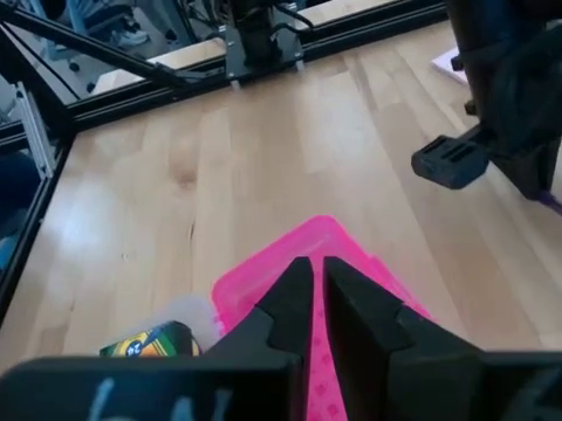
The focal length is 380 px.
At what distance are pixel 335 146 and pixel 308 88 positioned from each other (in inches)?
5.52

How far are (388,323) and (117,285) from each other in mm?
410

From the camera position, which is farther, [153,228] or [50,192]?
[50,192]

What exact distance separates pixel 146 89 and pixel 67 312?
15.57 inches

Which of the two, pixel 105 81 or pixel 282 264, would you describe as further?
pixel 105 81

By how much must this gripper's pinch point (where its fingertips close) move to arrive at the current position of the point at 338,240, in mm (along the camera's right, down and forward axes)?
(45, 11, 265)

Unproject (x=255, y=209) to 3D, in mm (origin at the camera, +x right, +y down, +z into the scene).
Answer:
(-29, -1, 436)

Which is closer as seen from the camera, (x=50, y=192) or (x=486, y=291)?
(x=486, y=291)

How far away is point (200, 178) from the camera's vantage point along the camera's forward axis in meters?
0.496

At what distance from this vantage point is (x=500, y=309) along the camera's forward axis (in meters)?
0.298

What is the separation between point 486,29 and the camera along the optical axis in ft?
0.834

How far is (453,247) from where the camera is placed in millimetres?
342

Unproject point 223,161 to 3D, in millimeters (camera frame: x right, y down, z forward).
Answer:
(-77, -65, 506)

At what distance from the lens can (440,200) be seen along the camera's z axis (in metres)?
0.377

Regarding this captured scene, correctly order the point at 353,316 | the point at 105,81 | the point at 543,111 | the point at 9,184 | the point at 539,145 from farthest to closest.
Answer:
the point at 9,184 > the point at 105,81 > the point at 539,145 > the point at 543,111 > the point at 353,316

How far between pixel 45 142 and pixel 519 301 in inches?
26.28

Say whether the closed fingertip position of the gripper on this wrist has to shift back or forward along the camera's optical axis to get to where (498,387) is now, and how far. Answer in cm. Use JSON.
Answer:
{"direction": "back", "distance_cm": 7.3}

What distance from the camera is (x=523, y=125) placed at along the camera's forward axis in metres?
0.275

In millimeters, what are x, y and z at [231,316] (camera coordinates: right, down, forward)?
(-46, 98, 352)

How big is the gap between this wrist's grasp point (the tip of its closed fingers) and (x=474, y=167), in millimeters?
215

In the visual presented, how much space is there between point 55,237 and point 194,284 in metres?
0.237

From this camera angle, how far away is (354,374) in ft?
0.271

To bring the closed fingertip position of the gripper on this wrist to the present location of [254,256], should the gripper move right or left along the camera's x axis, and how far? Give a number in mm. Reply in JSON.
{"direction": "left", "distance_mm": 39}

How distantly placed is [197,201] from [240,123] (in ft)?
0.482

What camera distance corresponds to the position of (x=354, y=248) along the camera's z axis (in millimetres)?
365

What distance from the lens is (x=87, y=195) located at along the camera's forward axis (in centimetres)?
53.7

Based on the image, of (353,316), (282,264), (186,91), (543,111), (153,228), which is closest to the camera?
(353,316)
